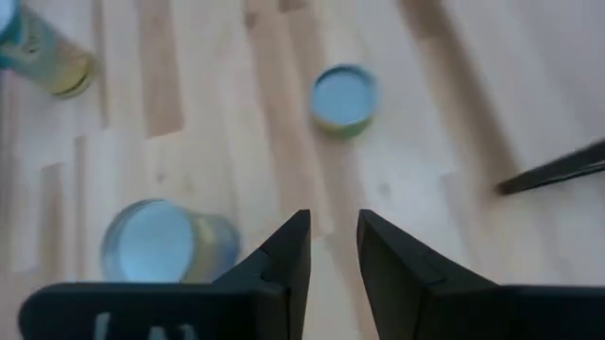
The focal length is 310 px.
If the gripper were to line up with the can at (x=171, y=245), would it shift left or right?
left

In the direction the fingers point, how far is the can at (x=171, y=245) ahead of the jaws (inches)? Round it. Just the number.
3

